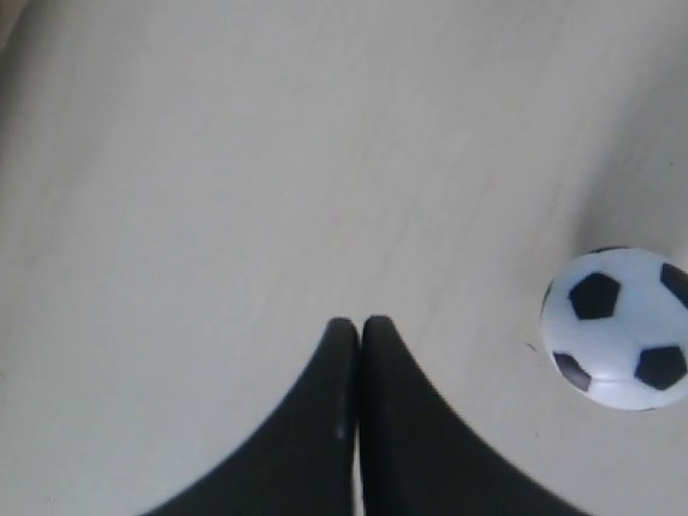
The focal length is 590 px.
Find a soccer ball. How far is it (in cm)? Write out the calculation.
Location: (629, 336)
Edges: (628, 248), (628, 409)
Span in pixels = 409 − 248 = 161 px
Actual span ≈ 3.3 cm
Depth = focal length × actual span / span in pixels = 590 × 3.3 / 161 = 12.1 cm
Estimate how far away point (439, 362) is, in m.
0.159
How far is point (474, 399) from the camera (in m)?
0.161
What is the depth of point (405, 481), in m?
0.065
